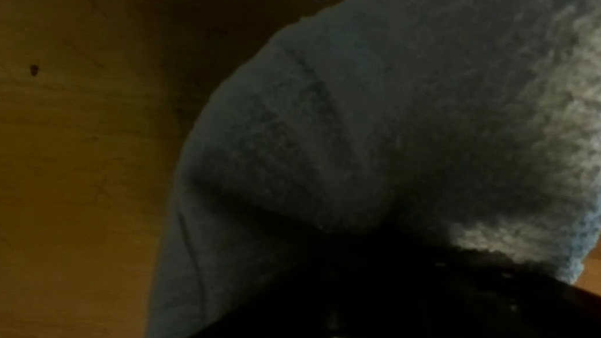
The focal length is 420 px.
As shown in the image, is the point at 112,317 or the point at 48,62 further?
the point at 112,317

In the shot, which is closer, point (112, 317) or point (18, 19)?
point (18, 19)

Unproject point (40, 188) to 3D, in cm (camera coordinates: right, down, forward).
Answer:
(-15.3, 1.1, 25.5)

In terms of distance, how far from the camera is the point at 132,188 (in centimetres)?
26.0

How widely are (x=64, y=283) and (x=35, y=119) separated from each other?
0.331ft

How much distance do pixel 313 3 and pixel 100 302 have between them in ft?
0.745

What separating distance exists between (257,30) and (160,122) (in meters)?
0.079

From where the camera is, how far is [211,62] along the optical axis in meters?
0.253

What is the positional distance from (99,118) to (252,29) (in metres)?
0.103

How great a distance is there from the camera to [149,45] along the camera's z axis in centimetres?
24.8

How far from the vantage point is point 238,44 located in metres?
0.253

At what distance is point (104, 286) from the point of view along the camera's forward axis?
0.268 meters

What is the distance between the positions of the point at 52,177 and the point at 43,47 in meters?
0.073

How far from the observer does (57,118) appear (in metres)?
0.250

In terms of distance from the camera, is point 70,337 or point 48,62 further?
point 70,337

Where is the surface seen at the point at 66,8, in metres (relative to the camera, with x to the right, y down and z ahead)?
(-0.128, -0.088, 0.241)

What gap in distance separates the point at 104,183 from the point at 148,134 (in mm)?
40

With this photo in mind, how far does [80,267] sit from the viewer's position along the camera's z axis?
0.265 metres

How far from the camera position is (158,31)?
0.812 feet

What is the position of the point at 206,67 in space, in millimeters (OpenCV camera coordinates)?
(-55, -59, 253)

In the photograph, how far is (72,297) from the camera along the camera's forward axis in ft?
0.878
